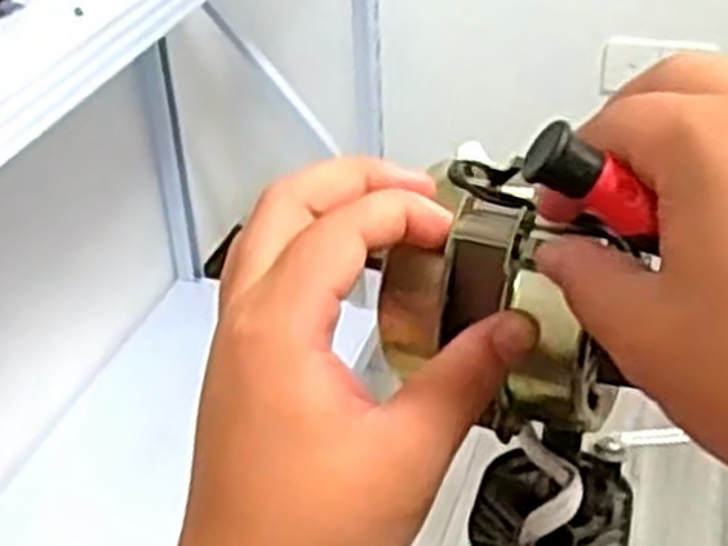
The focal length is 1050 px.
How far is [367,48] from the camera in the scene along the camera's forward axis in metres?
1.584

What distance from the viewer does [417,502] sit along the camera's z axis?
287mm

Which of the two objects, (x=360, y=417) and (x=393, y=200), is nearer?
(x=360, y=417)

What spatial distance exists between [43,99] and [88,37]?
94 millimetres

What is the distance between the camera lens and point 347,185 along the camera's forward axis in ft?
1.058

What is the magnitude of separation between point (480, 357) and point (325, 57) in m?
1.564

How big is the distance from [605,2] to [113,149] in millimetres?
911

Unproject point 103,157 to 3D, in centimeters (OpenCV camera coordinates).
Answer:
(-39.2, -17.3, 155.8)

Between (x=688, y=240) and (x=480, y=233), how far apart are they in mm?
96

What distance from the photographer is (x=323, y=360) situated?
0.288 meters

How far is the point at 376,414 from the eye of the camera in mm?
289

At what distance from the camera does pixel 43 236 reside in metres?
1.448

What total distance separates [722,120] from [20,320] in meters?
1.348

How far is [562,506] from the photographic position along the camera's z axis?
13.67 inches

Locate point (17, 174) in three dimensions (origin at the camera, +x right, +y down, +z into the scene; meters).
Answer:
(-0.477, -0.135, 1.416)

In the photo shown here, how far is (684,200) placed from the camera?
9.32 inches

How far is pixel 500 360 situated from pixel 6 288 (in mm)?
1242

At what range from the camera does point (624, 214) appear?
257mm

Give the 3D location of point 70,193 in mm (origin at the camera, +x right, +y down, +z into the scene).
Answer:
(-430, -117, 1510)
